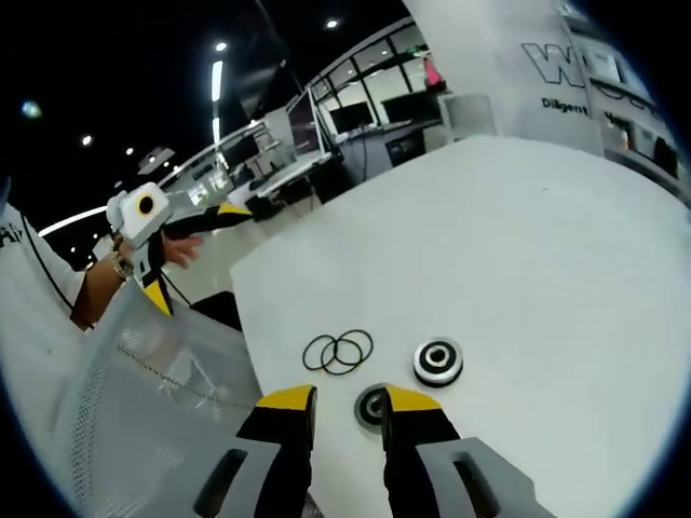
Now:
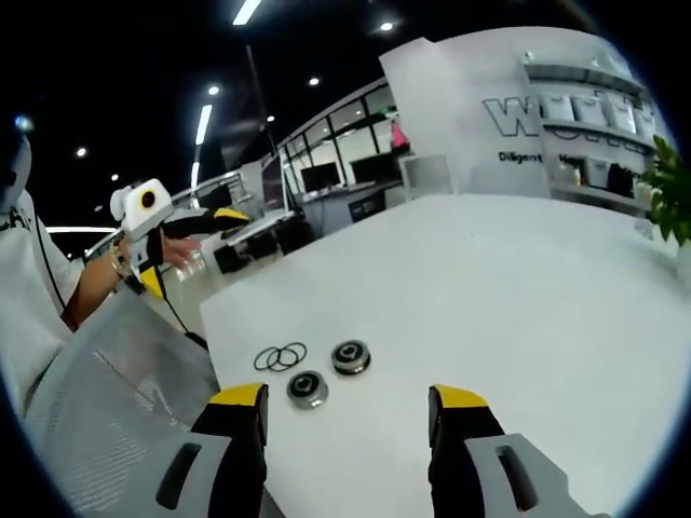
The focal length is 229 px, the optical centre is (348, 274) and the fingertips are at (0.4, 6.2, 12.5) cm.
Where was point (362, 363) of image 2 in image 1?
[454, 372]
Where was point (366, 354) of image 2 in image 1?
[459, 361]
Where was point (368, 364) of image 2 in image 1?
[460, 372]
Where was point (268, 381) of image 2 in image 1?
[322, 385]
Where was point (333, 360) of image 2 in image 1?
[416, 367]
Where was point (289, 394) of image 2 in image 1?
[360, 419]
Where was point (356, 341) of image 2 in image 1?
[445, 340]
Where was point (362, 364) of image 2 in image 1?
[454, 373]
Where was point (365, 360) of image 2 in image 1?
[458, 369]
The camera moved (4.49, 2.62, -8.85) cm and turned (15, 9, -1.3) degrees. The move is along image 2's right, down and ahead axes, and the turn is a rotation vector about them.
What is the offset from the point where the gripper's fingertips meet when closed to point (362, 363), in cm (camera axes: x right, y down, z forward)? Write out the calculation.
Match in image 1: (454, 372)
Lens distortion: too large to triangulate
Depth ≈ 23.1 cm
Right of the camera ≈ 1.5 cm
Down from the camera ≈ 9.5 cm
From the fingertips = (right, down, depth) - fingertips = (1.5, 9.5, 23.1) - (0.4, 6.2, 12.5) = (1.1, 3.3, 10.6) cm
Between the fingers? no
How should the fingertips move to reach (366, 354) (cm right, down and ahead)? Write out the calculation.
Match in image 1: (459, 361)
Lens distortion: too large to triangulate
Depth ≈ 23.8 cm
Right of the camera ≈ 2.0 cm
Down from the camera ≈ 8.7 cm
From the fingertips = (right, down, depth) - fingertips = (2.0, 8.7, 23.8) - (0.4, 6.2, 12.5) = (1.6, 2.5, 11.3) cm
Between the fingers? no
